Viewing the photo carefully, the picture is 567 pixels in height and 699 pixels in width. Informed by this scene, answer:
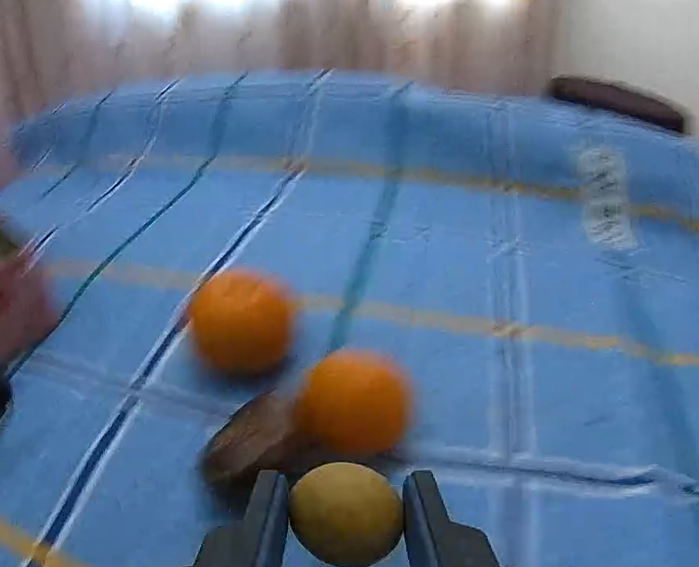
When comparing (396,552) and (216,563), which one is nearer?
(216,563)

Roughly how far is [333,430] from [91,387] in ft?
0.38

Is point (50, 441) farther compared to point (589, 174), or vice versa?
point (589, 174)

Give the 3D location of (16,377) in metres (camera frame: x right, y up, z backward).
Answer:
(-0.161, -0.040, -0.201)

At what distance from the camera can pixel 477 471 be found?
159 millimetres

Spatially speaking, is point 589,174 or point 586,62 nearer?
point 589,174

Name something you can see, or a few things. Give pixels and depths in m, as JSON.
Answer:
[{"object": "yellow-green fruit", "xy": [346, 513], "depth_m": 0.104}]

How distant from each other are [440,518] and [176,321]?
0.18 meters

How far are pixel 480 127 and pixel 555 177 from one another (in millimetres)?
66

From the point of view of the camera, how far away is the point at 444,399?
0.19 metres

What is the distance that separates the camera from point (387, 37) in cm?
151.4

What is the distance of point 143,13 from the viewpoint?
0.99 m

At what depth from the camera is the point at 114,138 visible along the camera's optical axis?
43.9 cm

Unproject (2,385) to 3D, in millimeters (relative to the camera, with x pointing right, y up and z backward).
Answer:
(-69, -18, -81)

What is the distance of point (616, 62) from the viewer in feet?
6.50

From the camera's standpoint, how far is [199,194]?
0.36 m

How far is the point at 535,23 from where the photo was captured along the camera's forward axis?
1986 mm

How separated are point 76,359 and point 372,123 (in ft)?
0.90
